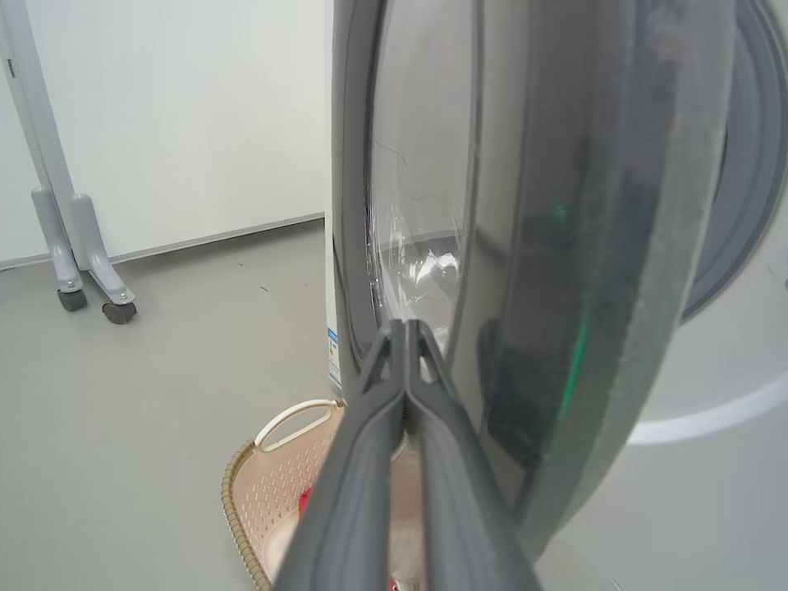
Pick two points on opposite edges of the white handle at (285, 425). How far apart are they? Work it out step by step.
Physical size ≈ 10.2 cm
Edges: (254, 443), (332, 400)
Size in the image = sqrt((332 - 254)^2 + (443 - 400)^2) = 89 px
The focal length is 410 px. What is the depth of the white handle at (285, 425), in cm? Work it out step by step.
Distance from the camera = focal length * physical size / size in the image = 410 * 10.2 / 89 = 47.0 cm
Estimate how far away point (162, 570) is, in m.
0.444
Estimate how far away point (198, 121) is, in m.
1.008
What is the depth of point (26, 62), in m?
0.757
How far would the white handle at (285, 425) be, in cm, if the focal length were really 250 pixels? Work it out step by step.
Distance from the camera = focal length * physical size / size in the image = 250 * 10.2 / 89 = 28.7 cm
